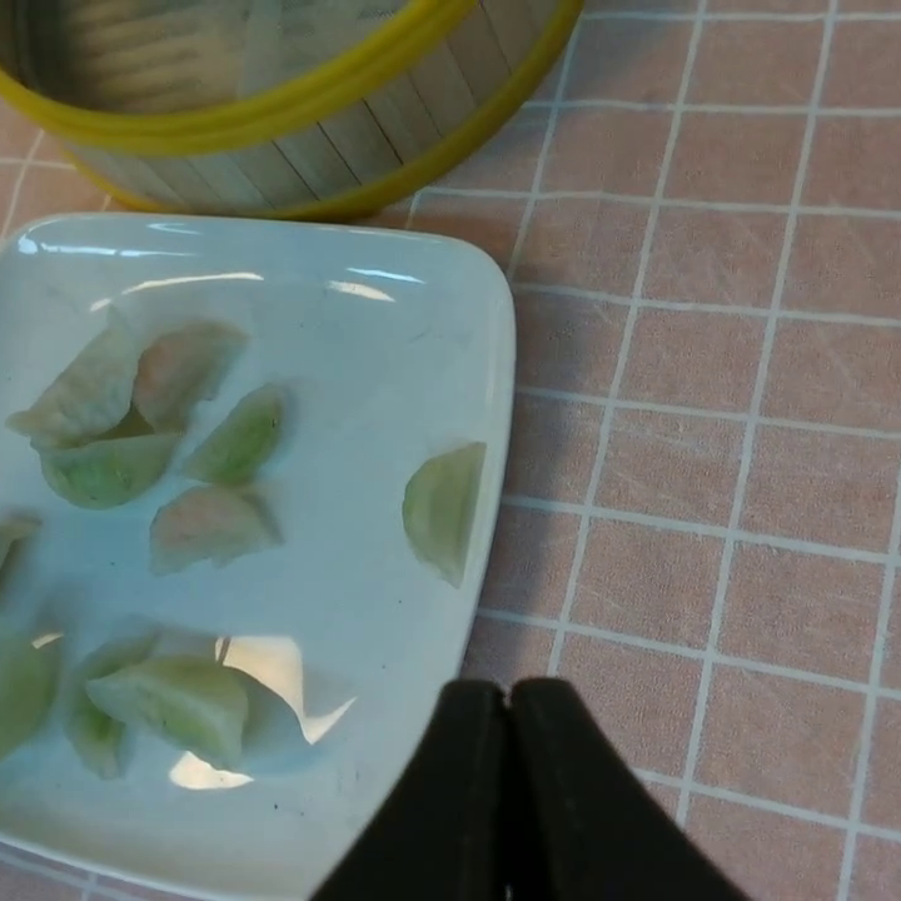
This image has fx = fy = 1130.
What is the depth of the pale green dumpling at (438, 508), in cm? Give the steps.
Real size ≈ 2.4 cm
Edge pixels: (403, 503), (474, 515)
Size in the image = √((474 - 403)² + (515 - 503)²) = 72 px
Depth = focal length · real size / size in the image = 1130 · 2.4 / 72 = 37.7 cm
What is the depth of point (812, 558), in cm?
35.5
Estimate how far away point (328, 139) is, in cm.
40.7
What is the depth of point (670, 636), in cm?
36.0
